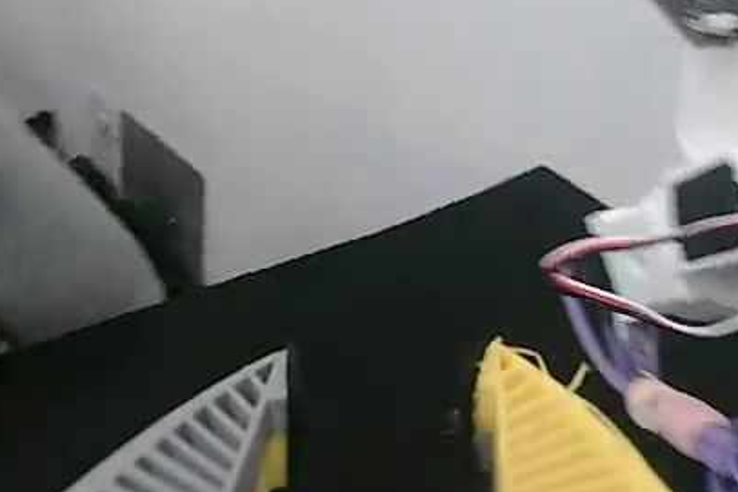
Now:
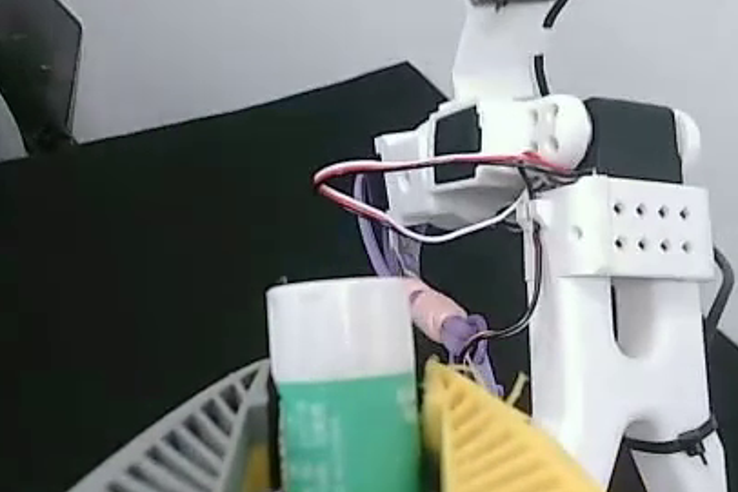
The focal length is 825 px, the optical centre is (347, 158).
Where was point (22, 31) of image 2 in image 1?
[149, 190]
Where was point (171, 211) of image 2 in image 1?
[321, 345]
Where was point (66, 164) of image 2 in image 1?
[208, 306]
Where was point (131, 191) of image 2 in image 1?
[277, 328]
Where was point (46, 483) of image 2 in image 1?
out of view
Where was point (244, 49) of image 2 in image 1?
[368, 176]
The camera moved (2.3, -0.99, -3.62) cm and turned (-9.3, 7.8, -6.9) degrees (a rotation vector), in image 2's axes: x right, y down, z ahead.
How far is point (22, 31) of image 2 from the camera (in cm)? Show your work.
In image 1: (149, 190)
Lens distortion: small
Corrected for the turn = (149, 190) rotated by (9.3, -7.8, 6.9) degrees = (29, 22)
Parallax in y = 22 − 31 = -9 px, too small to triangulate
Depth ≈ 135.9 cm
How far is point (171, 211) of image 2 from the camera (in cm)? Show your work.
In image 1: (321, 345)
Lens distortion: small
Corrected for the turn = (321, 345) rotated by (9.3, -7.8, 6.9) degrees = (195, 199)
Parallax in x = 195 − 171 = 24 px
Pixels from centre = 195 − 347 = -152 px
Depth = (focal length × move right − pixels from centre × move ahead) / parallax = (825 × 2.3 − (-152) × (-3.62)) / 24 = (1897.5 − 550.24) / 24 = 1347.26 / 24 = 56.1 cm
